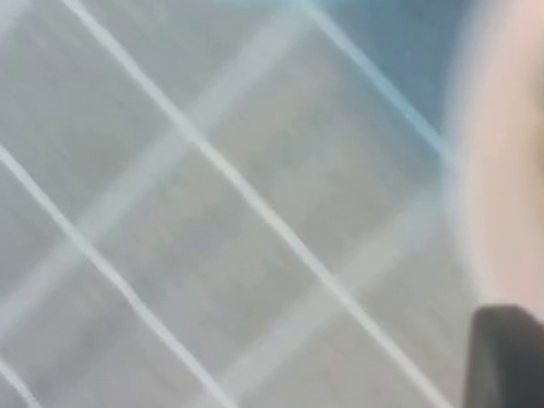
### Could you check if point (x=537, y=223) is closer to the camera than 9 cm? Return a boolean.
false

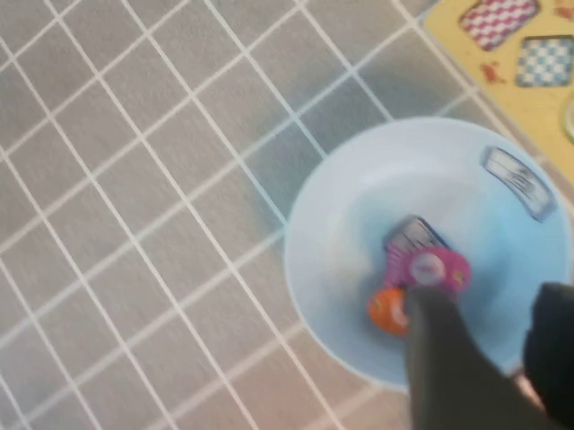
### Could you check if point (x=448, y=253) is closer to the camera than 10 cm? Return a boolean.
false

